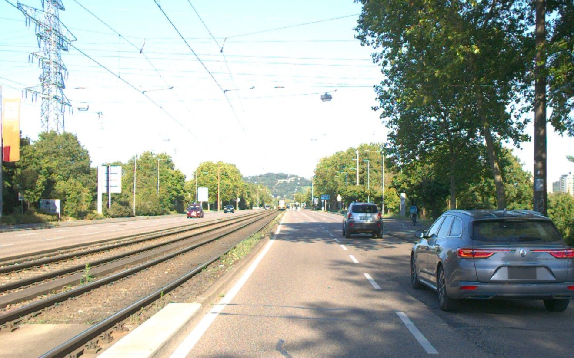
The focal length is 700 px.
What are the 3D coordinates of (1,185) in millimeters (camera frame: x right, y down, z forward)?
(-23985, 592, 60597)

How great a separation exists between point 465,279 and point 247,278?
702 centimetres

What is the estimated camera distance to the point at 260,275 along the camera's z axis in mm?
15803

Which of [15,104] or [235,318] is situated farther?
[15,104]

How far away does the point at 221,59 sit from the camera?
87.1 feet

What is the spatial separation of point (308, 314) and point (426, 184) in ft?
148

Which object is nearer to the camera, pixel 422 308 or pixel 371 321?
pixel 371 321

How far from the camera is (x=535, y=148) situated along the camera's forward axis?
2571 cm

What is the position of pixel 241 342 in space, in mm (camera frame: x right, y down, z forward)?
(-514, 1762, 7941)

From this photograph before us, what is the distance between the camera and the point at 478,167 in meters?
43.2

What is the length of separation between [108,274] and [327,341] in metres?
9.68

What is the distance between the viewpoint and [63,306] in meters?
11.7

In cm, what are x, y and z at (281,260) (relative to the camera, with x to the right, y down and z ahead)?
(-16, 223, 2019)

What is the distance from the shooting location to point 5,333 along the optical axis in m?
9.29

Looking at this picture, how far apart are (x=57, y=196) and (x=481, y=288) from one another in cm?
6365

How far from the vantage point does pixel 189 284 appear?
14.9m

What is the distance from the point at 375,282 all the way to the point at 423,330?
5945mm

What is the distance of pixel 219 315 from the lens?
965 centimetres

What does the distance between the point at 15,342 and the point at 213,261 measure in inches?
498

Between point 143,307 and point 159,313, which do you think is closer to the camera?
point 159,313

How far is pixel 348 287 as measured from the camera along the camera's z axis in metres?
13.6

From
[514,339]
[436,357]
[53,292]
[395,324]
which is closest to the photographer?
[436,357]

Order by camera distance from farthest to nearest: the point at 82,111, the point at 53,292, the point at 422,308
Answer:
1. the point at 82,111
2. the point at 53,292
3. the point at 422,308
